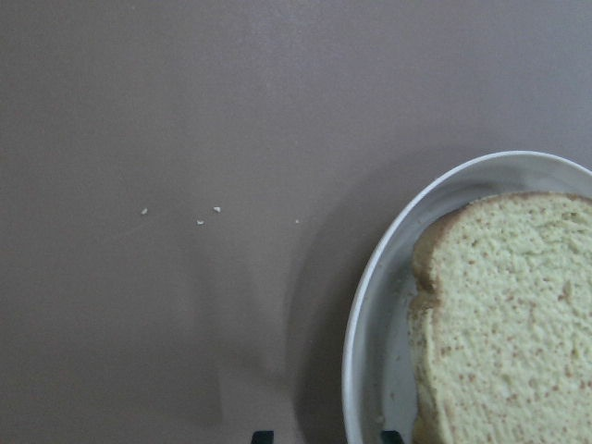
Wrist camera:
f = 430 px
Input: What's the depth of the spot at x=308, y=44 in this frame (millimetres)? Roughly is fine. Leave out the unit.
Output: 202
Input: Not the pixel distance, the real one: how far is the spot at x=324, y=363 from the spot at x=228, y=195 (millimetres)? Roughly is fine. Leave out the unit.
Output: 84
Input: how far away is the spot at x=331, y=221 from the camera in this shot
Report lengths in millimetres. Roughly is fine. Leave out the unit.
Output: 196
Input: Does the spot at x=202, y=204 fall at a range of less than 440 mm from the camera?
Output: Yes
